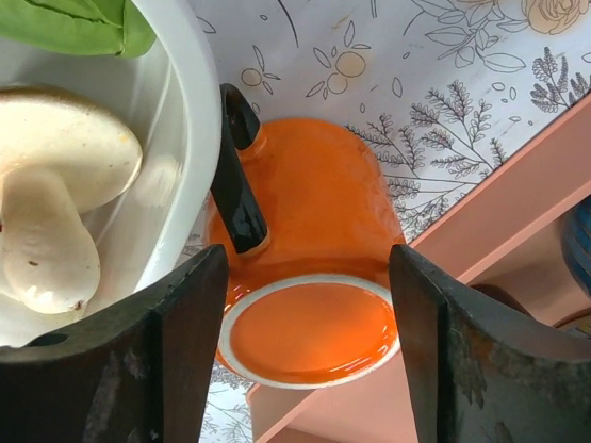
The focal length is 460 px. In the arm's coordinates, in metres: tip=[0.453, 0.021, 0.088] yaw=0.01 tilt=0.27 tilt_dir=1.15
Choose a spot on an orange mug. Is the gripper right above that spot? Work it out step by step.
Orange mug: pixel (304, 224)
Going straight down, the gripper lands at: (307, 249)
Error right in the image ≈ 0.000 m
Error up in the image ≈ 0.004 m
Image right, in the arm's axes = (cos(yaw), sin(yaw)) = (cos(0.01), sin(0.01)) = (1.000, 0.010)
Image up, in the arm's axes = (-sin(yaw), cos(yaw)) = (-0.010, 1.000)
Move = error right × image right + error up × image up = 0.000 × (1.000, 0.010) + 0.004 × (-0.010, 1.000) = (0.000, 0.004) m
Goal = tip + move = (0.453, 0.021) + (0.000, 0.004) = (0.453, 0.025) m
Length of the move = √(0.000² + 0.004²) = 0.004 m
Lined up (within 0.02 m)? 0.004 < 0.02, so yes
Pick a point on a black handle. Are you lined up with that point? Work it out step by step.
Black handle: pixel (231, 192)
Going straight down, the gripper lands at: (307, 249)
Error right in the image ≈ -0.023 m
Error up in the image ≈ 0.016 m
Image right, in the arm's axes = (cos(yaw), sin(yaw)) = (cos(0.01), sin(0.01)) = (1.000, 0.010)
Image up, in the arm's axes = (-sin(yaw), cos(yaw)) = (-0.010, 1.000)
Move = error right × image right + error up × image up = -0.023 × (1.000, 0.010) + 0.016 × (-0.010, 1.000) = (-0.023, 0.016) m
Goal = tip + move = (0.453, 0.021) + (-0.023, 0.016) = (0.430, 0.037) m
Length of the move = √((-0.023)² + 0.016²) = 0.028 m
Lined up (within 0.02 m)? 0.028 ≥ 0.02, so no
